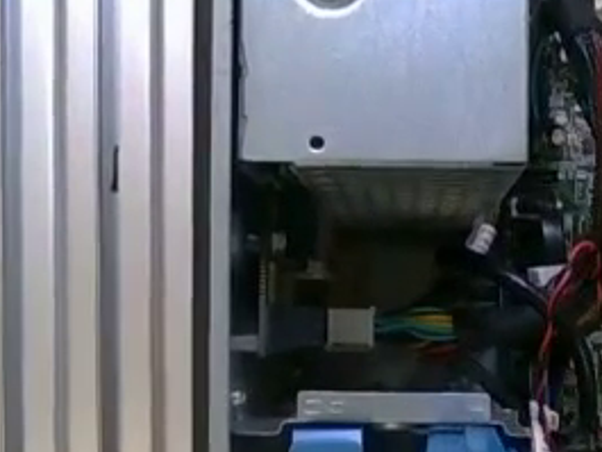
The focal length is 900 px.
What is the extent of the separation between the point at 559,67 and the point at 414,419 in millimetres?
169

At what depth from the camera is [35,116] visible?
379 millimetres

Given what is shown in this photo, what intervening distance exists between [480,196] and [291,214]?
2.07 inches

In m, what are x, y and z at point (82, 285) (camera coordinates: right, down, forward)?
(-0.086, 0.024, 0.369)

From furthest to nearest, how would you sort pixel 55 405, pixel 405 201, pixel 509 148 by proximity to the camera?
pixel 55 405 → pixel 405 201 → pixel 509 148

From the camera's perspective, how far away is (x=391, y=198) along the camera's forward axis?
0.25m

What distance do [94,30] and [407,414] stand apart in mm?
241

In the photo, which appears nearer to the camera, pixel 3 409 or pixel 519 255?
pixel 519 255

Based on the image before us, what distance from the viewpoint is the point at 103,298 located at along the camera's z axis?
1.207 ft

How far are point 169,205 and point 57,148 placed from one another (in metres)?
0.05

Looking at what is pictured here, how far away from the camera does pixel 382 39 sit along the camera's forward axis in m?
0.20

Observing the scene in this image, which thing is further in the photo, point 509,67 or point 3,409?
point 3,409

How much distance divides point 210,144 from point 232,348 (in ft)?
0.15

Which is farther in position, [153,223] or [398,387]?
[153,223]

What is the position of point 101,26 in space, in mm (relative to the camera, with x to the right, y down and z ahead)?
(-79, -78, 382)

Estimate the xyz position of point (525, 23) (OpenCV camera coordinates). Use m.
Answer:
(0.049, -0.044, 0.199)

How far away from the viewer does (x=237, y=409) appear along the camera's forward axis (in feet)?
0.68

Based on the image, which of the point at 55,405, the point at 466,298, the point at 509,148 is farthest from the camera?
the point at 55,405

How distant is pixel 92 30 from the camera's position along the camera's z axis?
38.2 centimetres

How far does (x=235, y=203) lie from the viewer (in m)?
0.21

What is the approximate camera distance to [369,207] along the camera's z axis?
27.0 cm

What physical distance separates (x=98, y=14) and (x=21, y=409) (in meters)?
0.16

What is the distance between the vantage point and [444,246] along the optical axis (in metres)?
0.33
